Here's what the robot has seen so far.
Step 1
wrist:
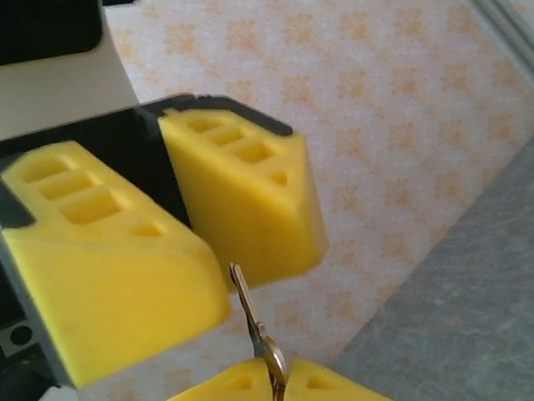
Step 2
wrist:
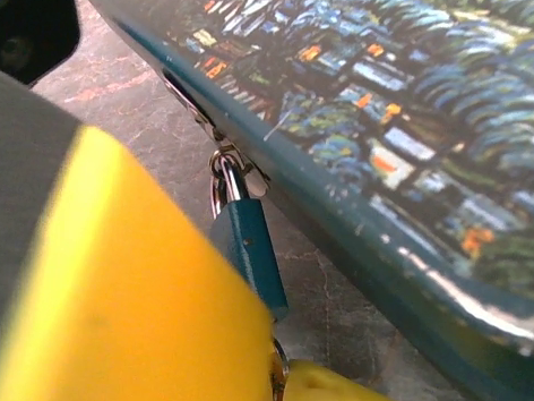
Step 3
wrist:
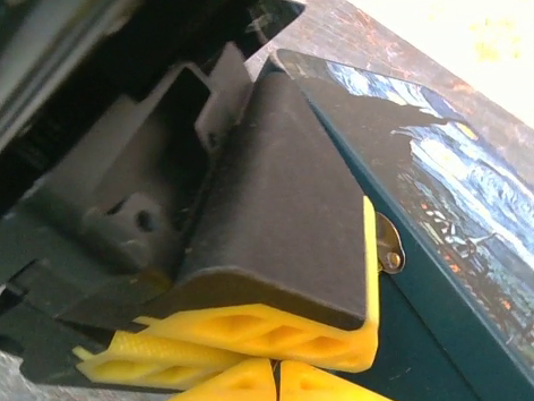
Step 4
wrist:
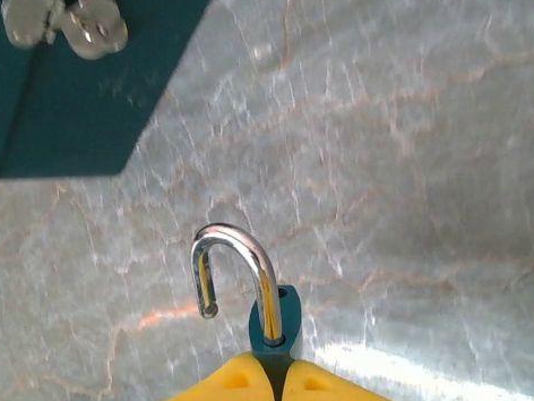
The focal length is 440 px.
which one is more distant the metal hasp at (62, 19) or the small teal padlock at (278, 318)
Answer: The metal hasp.
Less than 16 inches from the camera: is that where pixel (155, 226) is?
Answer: Yes.
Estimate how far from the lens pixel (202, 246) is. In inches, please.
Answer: 3.6 inches.
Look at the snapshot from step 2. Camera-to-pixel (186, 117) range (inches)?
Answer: 8.6 inches.
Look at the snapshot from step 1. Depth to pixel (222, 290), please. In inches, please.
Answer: 3.0 inches.
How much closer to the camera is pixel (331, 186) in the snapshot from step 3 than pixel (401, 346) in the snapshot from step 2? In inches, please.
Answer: 0.8 inches.
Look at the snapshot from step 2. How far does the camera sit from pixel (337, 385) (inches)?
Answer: 3.1 inches.
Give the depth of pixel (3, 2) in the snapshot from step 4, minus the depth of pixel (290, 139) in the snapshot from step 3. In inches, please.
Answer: 2.0 inches.
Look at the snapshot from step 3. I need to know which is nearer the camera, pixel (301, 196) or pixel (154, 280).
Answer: Pixel (154, 280).
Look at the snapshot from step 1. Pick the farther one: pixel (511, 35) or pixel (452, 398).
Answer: Pixel (511, 35).
